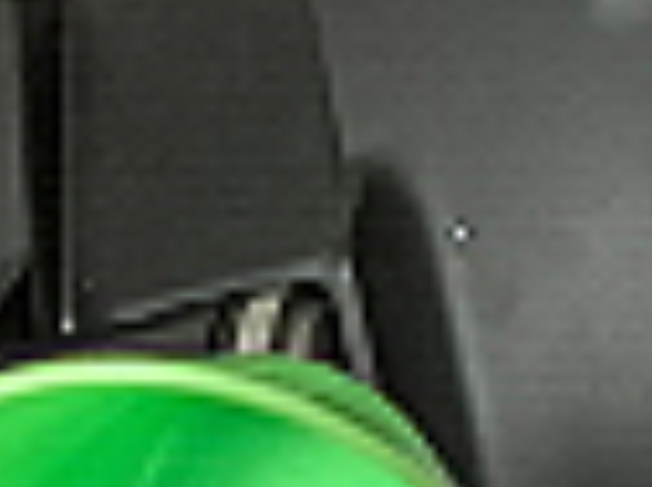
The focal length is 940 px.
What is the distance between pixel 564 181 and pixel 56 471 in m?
0.301

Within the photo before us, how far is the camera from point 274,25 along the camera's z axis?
0.523 metres

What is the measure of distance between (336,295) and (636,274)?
0.414ft

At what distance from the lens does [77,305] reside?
539 mm

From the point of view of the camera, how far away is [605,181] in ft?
1.330

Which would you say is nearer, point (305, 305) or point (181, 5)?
point (305, 305)

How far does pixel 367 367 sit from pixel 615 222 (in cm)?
12.3

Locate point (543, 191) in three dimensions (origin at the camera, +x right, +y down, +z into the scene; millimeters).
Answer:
(96, -23, 414)

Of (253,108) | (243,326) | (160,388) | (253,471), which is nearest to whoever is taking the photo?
(160,388)

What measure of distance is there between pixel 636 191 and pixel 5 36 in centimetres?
37.9

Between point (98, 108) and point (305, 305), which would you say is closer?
point (305, 305)

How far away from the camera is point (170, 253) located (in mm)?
520

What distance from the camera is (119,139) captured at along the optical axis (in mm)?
557

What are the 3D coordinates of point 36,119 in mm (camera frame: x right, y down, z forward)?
(-172, -74, 552)

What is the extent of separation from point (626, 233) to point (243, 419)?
274 millimetres

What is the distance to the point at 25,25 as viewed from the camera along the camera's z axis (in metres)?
0.564

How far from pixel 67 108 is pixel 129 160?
2.38 inches

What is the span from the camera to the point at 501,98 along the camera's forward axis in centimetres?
42.8

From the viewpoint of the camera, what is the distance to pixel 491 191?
42.3 cm

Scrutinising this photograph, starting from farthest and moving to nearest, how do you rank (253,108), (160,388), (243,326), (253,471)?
(253,108), (243,326), (253,471), (160,388)

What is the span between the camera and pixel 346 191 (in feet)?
1.437

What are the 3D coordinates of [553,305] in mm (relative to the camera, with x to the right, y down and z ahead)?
(98, 26, 405)

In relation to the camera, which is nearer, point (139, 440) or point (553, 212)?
point (139, 440)
